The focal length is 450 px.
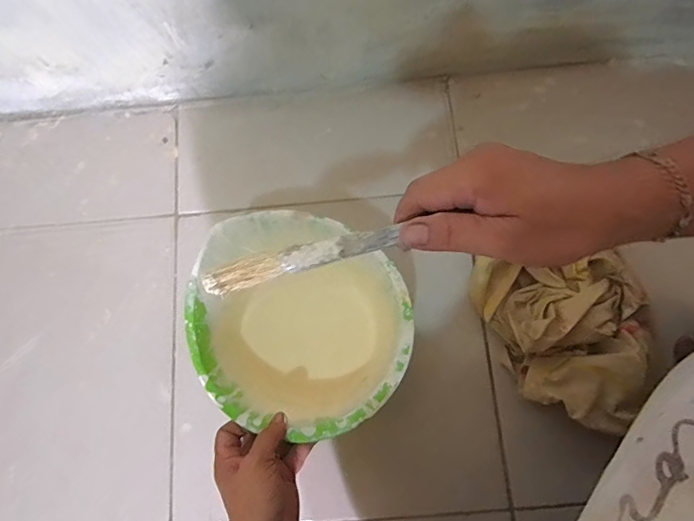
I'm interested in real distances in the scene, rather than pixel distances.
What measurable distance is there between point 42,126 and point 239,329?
0.455 metres

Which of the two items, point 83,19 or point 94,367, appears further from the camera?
point 94,367

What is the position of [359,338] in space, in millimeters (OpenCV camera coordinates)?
(15, 94, 543)

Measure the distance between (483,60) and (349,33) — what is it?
20.5 cm

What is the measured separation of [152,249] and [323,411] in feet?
1.085

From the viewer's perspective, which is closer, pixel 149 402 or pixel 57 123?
pixel 149 402

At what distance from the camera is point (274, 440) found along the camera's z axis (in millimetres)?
418

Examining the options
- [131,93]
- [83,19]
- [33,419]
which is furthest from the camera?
[131,93]

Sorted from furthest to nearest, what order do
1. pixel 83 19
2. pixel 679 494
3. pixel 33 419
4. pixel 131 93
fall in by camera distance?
pixel 131 93, pixel 33 419, pixel 83 19, pixel 679 494

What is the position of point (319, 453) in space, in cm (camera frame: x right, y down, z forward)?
(-3.3, 23.6, 54.7)

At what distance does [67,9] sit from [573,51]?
65.9 centimetres

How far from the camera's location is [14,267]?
0.619 m

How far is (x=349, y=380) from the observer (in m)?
0.520

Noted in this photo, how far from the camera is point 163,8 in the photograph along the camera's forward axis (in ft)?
1.705

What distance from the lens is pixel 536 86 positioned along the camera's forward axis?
2.184ft

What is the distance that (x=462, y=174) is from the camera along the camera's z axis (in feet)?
0.815

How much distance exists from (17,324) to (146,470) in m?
0.263

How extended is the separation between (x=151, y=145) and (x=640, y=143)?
27.82 inches

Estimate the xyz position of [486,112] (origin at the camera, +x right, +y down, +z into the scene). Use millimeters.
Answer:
(205, -218, 661)

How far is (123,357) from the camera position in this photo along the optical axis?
23.12 inches

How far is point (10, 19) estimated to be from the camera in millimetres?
519

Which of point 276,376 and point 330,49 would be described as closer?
point 276,376

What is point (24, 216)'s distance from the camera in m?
0.641
